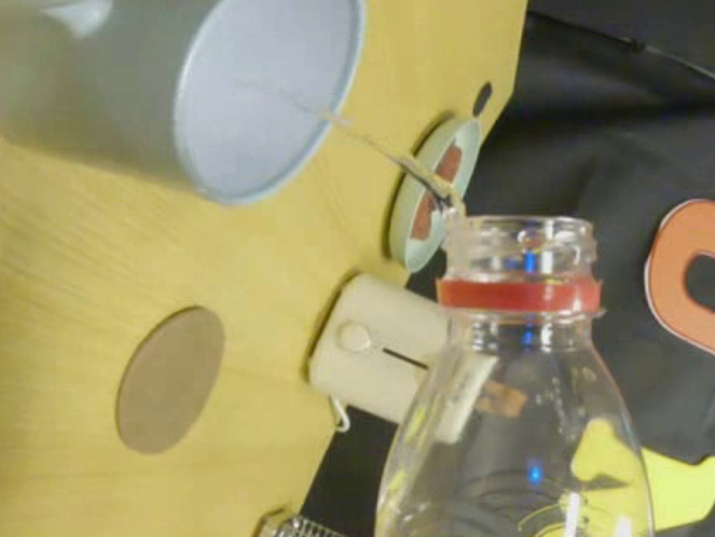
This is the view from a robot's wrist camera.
Depth-wise, the cream cylinder at pixel column 376, row 345 or the dull brown coaster at pixel column 170, row 378: which comes first?
Answer:
the dull brown coaster
Which lies at the greater depth: the spot at pixel column 364, row 385 or the spot at pixel column 597, row 72?
Answer:
the spot at pixel column 597, row 72
What is the distance between the camera and the spot at pixel column 129, row 48?
Answer:
9.2 cm
what depth is the spot at pixel column 570, row 108 at
Answer:
97.7 cm
Distance from camera: which is greater, the spot at pixel column 192, row 91 or the spot at pixel column 460, row 11?
Answer:
the spot at pixel column 460, row 11
